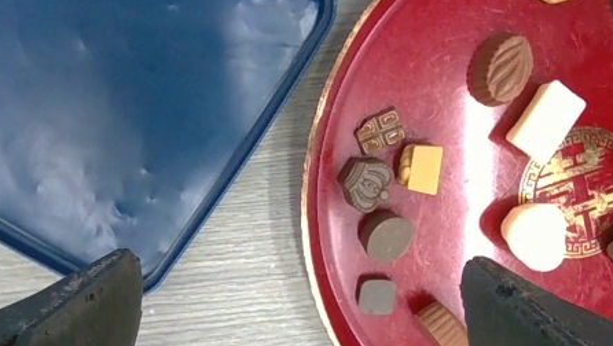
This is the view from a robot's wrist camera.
[request] Depth reading at point (x=543, y=315)? Use inches.
[reply] 3.9
[request] For this image, determine the depth of point (x=573, y=268). Use inches.
[reply] 12.5
[request] From where this photo was taken, how far away is point (x=204, y=212)? Use inches.
[reply] 11.3
[request] what's the gap in depth from point (x=129, y=283) to point (x=132, y=29)
Use inches.
[reply] 5.3
[request] So how far away from us is point (x=369, y=262) in this picture? Use inches.
[reply] 11.8
[request] So how far away from us is point (x=375, y=282) in this picture? Use inches.
[reply] 11.7
